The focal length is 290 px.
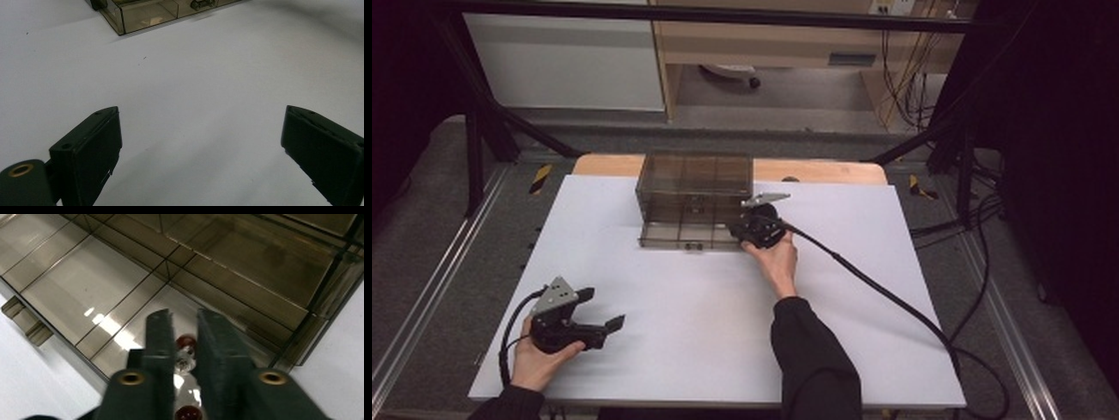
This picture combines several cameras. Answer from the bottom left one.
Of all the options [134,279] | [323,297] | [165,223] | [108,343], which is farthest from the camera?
[134,279]

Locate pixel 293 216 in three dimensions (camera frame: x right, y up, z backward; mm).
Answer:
(32, 29, -85)

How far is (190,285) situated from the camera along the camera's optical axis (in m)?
0.155

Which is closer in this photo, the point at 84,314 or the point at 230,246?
the point at 230,246

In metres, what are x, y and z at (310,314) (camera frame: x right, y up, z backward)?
(0.046, 0.001, -0.106)

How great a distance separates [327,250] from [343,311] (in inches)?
3.22

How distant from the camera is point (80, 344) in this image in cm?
15.0

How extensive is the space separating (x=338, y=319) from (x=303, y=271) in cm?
7.0

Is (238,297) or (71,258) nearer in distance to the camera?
(238,297)

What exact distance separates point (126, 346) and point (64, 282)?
0.208 ft

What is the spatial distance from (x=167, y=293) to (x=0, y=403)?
104mm

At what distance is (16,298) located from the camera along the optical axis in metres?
0.144

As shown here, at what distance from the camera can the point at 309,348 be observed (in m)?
0.122

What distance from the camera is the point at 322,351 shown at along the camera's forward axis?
142 millimetres

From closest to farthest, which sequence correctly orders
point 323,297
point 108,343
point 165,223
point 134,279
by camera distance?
point 323,297 < point 165,223 < point 108,343 < point 134,279

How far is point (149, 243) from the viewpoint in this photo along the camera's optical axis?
15.2 cm

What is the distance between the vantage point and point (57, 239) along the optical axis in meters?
0.196

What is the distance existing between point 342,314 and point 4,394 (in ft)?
0.581

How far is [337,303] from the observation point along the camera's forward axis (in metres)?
0.095

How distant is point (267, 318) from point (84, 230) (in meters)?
0.140

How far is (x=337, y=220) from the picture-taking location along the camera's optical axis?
0.255 feet

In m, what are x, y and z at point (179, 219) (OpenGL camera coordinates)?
(-0.001, 0.041, -0.121)

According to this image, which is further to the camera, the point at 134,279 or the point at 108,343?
the point at 134,279
